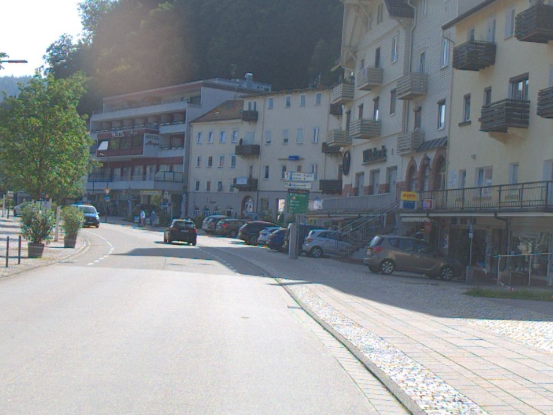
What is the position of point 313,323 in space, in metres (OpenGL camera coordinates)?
(0.68, -2.05, -17.31)

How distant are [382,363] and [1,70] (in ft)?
66.8

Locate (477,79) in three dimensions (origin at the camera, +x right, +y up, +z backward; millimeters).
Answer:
(9935, 6044, -46227)

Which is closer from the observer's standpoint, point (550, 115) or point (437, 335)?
point (437, 335)

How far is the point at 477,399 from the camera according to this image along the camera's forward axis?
9002 millimetres

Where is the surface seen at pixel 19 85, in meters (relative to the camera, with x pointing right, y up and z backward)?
(-10.85, 4.90, -39.67)

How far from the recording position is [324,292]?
86.9 feet

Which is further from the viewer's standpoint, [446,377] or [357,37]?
[357,37]

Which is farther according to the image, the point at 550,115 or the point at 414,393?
the point at 550,115

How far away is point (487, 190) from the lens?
124 feet

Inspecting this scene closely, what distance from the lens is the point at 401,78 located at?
2210 inches

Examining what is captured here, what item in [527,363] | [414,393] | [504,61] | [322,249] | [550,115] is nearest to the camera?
[414,393]

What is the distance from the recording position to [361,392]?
30.6 ft

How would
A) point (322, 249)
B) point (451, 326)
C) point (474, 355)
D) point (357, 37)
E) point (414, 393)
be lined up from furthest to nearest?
point (357, 37) → point (322, 249) → point (451, 326) → point (474, 355) → point (414, 393)

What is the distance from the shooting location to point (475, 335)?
49.8 feet

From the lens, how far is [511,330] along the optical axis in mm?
16110

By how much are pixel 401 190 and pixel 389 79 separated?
7.52m

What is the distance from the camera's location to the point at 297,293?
25.2 meters

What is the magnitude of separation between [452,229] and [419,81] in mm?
10237

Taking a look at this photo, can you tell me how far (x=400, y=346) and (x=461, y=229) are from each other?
34.8m

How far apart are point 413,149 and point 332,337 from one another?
4094cm

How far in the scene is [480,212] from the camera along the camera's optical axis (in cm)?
3833

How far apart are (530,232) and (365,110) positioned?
93.8 ft
